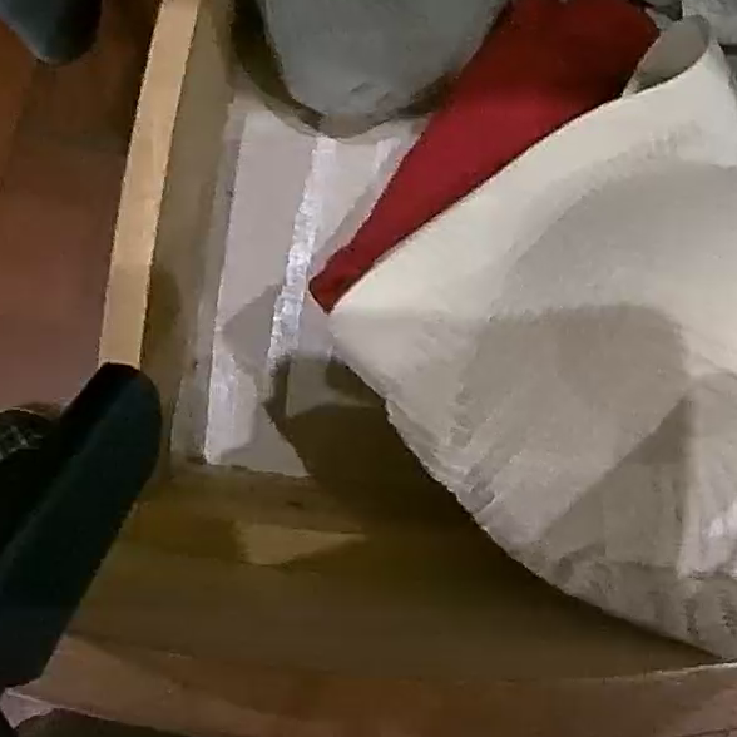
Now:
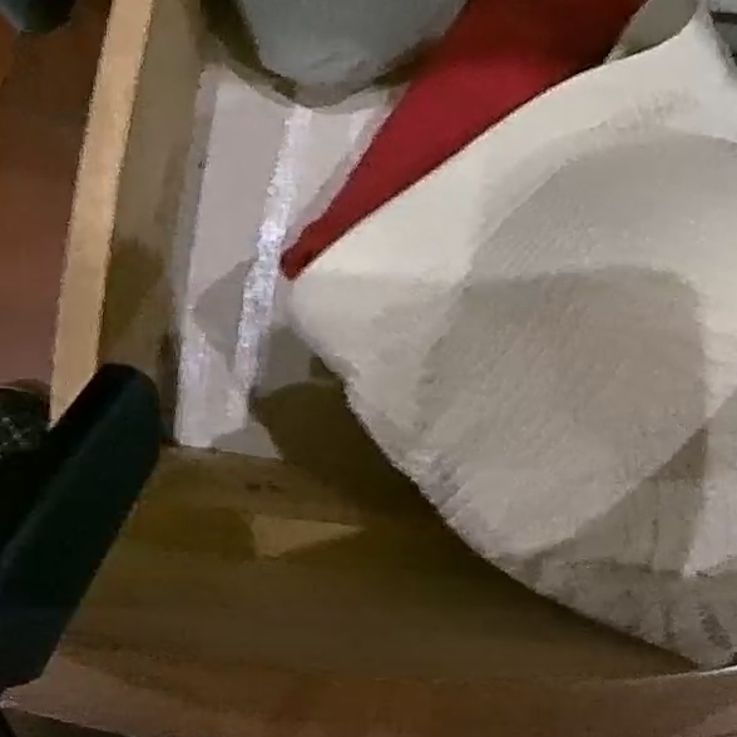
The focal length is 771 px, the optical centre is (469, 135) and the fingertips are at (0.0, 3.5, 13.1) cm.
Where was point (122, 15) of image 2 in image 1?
[161, 49]
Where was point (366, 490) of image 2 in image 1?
[392, 504]
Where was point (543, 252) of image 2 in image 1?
[566, 275]
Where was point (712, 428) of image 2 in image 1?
[725, 437]
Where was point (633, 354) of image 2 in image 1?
[650, 368]
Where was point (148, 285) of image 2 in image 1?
[179, 309]
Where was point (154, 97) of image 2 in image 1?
[191, 128]
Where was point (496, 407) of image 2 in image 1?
[526, 421]
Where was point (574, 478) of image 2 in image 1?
[599, 485]
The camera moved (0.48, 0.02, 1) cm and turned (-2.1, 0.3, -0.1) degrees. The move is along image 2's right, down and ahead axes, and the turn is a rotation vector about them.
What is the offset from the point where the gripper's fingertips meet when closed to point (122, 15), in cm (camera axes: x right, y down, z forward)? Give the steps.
In image 1: (161, 49)
Lens distortion: too large to triangulate
Depth by eye ≈ 16.4 cm
Right of the camera ≈ -8.0 cm
Down from the camera ≈ -2.8 cm
Offset = (right, down, depth) - fingertips = (-8.0, -2.8, 16.4) - (0.0, 3.5, 13.1) = (-8.0, -6.3, 3.3) cm
If I closed now, would that point be between the fingertips? no
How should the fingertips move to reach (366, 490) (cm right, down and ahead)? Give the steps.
In image 1: (392, 504)
Lens distortion: too large to triangulate
Depth by eye ≈ 18.8 cm
Right of the camera ≈ -2.7 cm
Down from the camera ≈ 9.4 cm
Offset = (right, down, depth) - fingertips = (-2.7, 9.4, 18.8) - (0.0, 3.5, 13.1) = (-2.7, 5.9, 5.7) cm
If I closed now, would that point be between the fingertips? no
